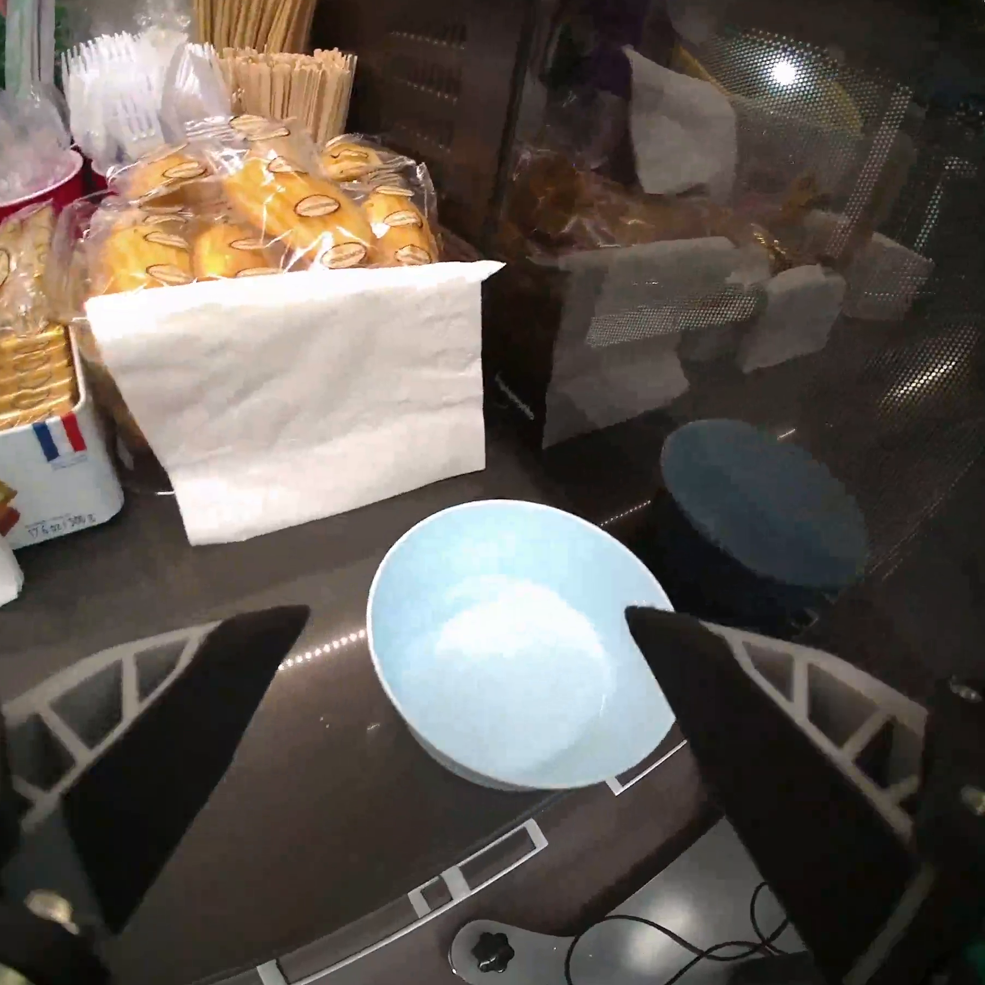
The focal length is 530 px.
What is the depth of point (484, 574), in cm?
24.7
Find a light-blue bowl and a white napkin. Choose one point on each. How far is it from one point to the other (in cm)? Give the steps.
Light-blue bowl: pixel (512, 667), depth ≈ 22.8 cm
White napkin: pixel (304, 397), depth ≈ 24.1 cm
Difference across the image ≈ 15.3 cm
Depth difference = 24.1 - 22.8 = 1.3 cm
Distance = √(difference across the image² + depth difference²) = √(15.3² + 1.3²) = 15.4 cm
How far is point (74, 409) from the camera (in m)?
0.198
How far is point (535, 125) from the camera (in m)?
0.236
